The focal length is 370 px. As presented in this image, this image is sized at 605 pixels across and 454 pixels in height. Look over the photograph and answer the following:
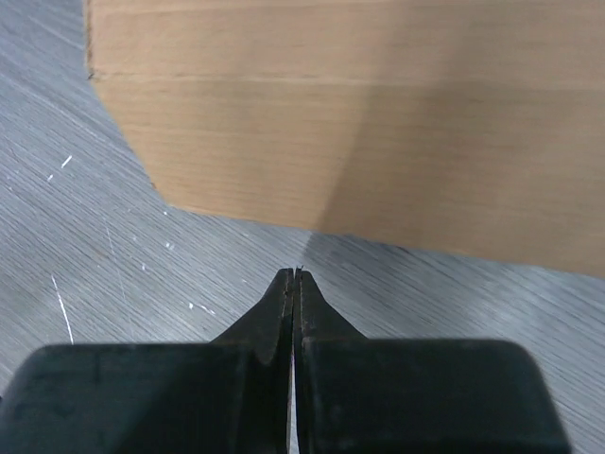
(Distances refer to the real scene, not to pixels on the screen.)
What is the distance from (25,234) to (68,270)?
0.038m

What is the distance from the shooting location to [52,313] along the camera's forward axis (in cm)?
23.5

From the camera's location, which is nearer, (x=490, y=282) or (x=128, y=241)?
(x=490, y=282)

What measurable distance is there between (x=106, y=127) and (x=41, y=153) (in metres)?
0.052

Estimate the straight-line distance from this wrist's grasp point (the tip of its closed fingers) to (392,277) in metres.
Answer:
0.044

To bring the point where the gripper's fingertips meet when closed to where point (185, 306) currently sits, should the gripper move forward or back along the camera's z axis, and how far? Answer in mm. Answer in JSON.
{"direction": "forward", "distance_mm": 49}

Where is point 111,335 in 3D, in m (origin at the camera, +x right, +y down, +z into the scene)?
(-0.112, 0.062, 0.222)

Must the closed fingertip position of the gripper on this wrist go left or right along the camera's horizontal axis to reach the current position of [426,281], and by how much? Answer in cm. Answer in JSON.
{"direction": "right", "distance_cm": 5.6}

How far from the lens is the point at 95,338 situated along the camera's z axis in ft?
0.743

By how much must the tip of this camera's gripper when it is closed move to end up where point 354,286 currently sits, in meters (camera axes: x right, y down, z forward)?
(0.028, 0.006, 0.016)

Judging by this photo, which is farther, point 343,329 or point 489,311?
point 489,311

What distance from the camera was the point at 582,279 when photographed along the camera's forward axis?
0.445ft

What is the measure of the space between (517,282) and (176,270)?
158mm

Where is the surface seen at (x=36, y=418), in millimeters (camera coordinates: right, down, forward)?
(-22, 16, 31)

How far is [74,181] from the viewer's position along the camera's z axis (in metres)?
0.206

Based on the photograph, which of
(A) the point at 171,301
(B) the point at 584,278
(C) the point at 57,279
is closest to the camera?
(B) the point at 584,278

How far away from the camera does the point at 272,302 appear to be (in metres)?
0.106

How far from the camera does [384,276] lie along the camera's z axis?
0.524ft

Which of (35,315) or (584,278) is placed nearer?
(584,278)

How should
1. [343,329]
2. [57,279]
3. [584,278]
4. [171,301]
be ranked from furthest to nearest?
[57,279] > [171,301] > [584,278] > [343,329]

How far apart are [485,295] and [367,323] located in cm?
5.0

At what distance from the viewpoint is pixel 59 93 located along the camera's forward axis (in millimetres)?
197

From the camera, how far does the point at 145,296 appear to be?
0.206m

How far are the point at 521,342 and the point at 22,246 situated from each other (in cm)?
27.8

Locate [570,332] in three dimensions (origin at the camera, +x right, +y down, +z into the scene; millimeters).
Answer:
(105, 39, 141)

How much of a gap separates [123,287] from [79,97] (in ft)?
0.343

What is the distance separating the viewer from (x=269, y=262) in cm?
17.6
